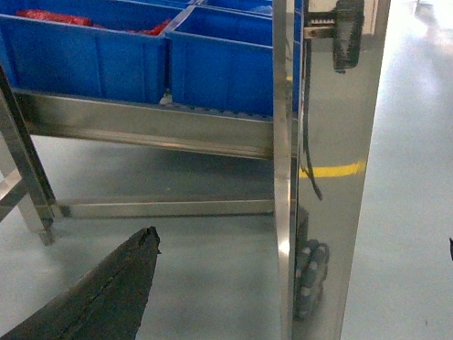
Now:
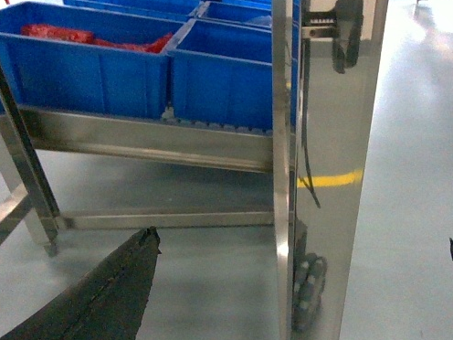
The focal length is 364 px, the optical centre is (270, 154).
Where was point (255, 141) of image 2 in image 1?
[255, 127]
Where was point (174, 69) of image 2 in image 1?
[173, 52]
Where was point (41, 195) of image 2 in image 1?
[36, 181]
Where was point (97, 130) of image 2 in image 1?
[93, 115]
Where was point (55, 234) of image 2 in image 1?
[50, 222]
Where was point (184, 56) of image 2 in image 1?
[182, 38]
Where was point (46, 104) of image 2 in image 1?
[41, 88]
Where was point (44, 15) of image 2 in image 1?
[40, 0]
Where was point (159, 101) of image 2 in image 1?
[157, 86]
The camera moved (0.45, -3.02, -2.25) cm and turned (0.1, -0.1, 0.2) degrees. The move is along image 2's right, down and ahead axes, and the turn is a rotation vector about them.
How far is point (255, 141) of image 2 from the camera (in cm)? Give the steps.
In image 1: (255, 127)
Lens distortion: small
With the camera's turn undone = (255, 127) rotated by (-0.1, 0.1, -0.2) degrees = (256, 128)
Shift in y = 128 − 141 = -13 px
Pixels from centre = 128 − 154 = -26 px
Depth = (focal length × move down − pixels from centre × move ahead) / shift = (364 × (-3.02) − (-26) × (-2.25)) / (-13) = (-1099.28 − 58.5) / (-13) = -1157.78 / (-13) = 89.1 cm
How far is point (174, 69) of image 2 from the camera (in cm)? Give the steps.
In image 1: (173, 52)
Lens distortion: small
With the camera's turn undone = (173, 52) rotated by (-0.1, 0.1, -0.2) degrees = (173, 53)
Shift in y = 53 − 69 = -16 px
Pixels from centre = 53 − 154 = -101 px
Depth = (focal length × move down − pixels from centre × move ahead) / shift = (364 × (-3.02) − (-101) × (-2.25)) / (-16) = (-1099.28 − 227.25) / (-16) = -1326.53 / (-16) = 82.9 cm
